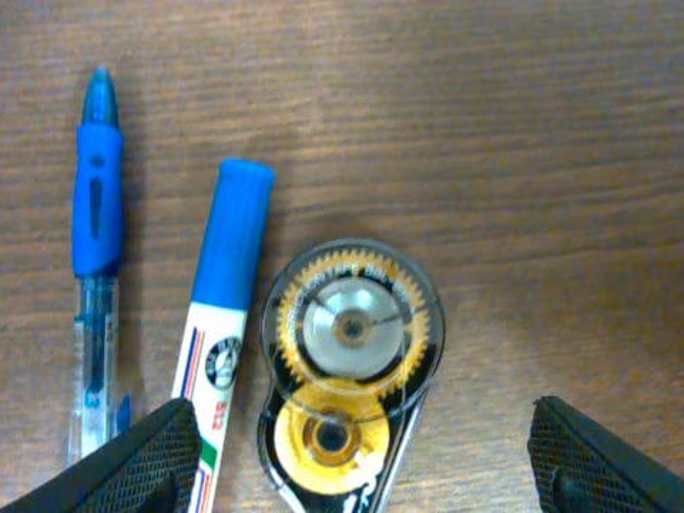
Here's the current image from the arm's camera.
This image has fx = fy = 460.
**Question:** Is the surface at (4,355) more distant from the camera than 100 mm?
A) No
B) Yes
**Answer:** B) Yes

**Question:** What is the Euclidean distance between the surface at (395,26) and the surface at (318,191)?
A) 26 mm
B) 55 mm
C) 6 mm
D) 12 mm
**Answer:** B) 55 mm

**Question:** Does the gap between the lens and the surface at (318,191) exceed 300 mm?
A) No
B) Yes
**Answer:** A) No

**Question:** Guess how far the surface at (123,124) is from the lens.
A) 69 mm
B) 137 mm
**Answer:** B) 137 mm

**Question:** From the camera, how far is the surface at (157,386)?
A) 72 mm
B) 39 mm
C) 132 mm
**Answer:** C) 132 mm

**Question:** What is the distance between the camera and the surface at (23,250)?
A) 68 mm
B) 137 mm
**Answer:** B) 137 mm

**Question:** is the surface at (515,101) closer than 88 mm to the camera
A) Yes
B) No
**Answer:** B) No

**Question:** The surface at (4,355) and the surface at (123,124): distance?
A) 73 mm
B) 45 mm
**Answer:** A) 73 mm

